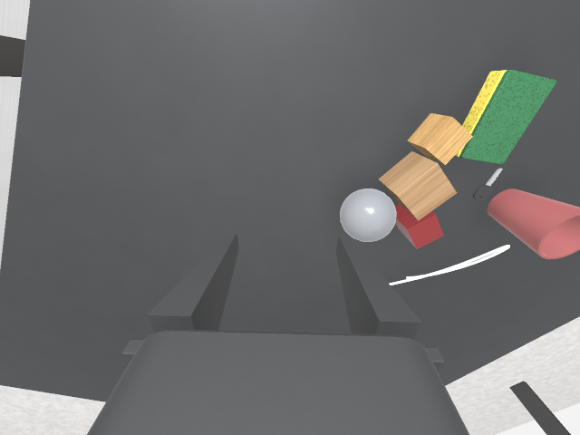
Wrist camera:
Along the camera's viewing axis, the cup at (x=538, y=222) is 0.257 m out.
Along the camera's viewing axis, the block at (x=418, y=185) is 0.243 m out.
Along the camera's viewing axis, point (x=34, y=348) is 0.417 m out.
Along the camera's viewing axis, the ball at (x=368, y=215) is 0.246 m out.
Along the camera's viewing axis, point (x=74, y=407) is 1.798 m out.
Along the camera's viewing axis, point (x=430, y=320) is 0.463 m out.
